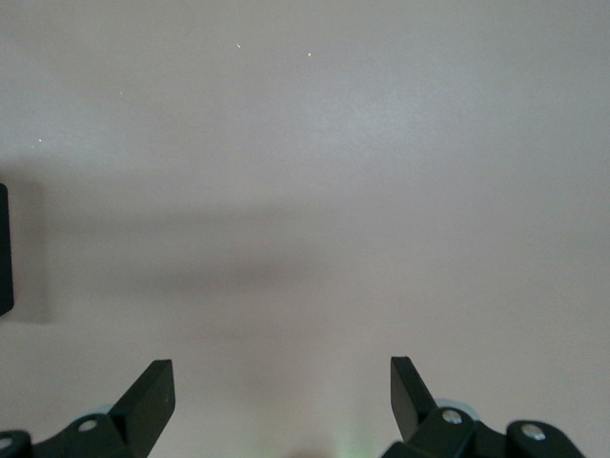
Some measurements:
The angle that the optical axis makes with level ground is 79°.
